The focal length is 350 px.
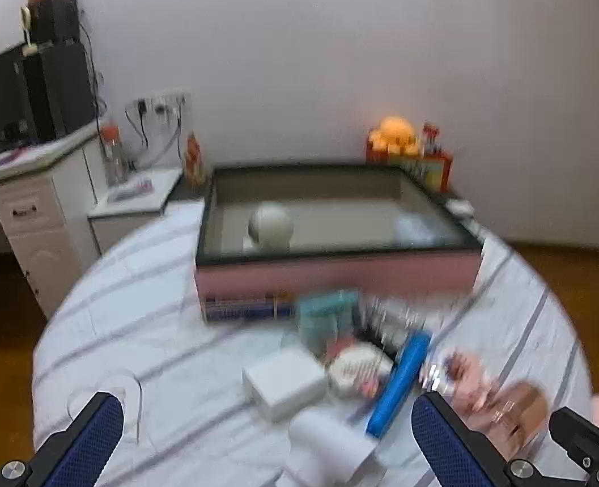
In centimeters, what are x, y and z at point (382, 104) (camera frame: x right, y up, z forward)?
(36.0, 60.3, 139.1)

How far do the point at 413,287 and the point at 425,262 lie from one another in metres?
0.029

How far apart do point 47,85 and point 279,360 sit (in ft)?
4.110

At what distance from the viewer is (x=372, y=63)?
129.8 centimetres

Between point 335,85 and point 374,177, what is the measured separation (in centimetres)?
99.6

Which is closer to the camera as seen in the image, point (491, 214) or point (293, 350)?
point (293, 350)

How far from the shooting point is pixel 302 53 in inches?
49.65

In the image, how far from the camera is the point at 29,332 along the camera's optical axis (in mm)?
1152

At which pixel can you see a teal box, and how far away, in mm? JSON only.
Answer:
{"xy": [326, 311], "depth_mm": 257}

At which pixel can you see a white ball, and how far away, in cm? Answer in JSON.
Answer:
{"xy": [269, 223], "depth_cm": 32.0}

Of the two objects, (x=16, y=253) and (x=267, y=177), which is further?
(x=16, y=253)

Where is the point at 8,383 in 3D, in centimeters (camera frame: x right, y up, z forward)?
(-111.8, -49.9, 91.3)

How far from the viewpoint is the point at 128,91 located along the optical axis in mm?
1250

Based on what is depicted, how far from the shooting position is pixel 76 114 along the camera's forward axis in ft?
3.528

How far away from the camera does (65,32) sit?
0.908 meters

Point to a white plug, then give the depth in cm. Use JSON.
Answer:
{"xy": [323, 458], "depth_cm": 15.5}

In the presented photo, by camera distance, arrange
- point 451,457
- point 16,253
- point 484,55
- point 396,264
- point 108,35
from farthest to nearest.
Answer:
point 484,55 → point 108,35 → point 16,253 → point 396,264 → point 451,457

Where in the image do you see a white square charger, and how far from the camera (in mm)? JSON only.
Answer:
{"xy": [284, 383], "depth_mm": 221}

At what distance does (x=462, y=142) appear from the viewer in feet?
4.887

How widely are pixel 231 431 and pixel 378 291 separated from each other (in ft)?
0.618

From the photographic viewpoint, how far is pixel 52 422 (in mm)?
187

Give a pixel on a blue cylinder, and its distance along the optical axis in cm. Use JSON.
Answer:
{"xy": [399, 383], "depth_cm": 22.2}
